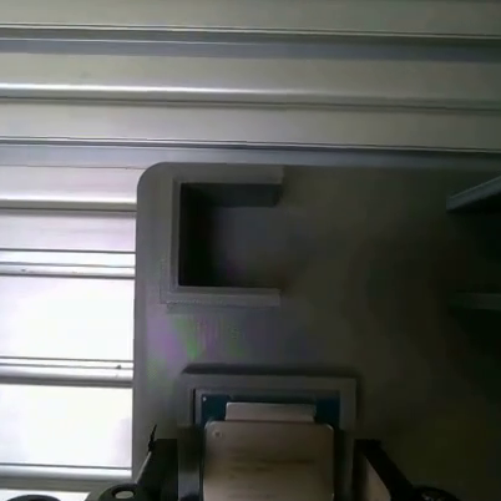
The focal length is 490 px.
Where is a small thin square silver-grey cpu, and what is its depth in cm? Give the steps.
Pixel: (267, 472)
Endpoints: (203, 479), (333, 479)
Apparent span = 333 - 203 = 130 px
Physical span: about 4.2 cm
Distance from the camera = focal length * physical span / apparent span = 490 * 4.2 / 130 = 15.8 cm
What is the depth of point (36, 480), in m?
0.183
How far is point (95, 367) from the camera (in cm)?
18.1
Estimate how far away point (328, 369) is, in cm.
17.0
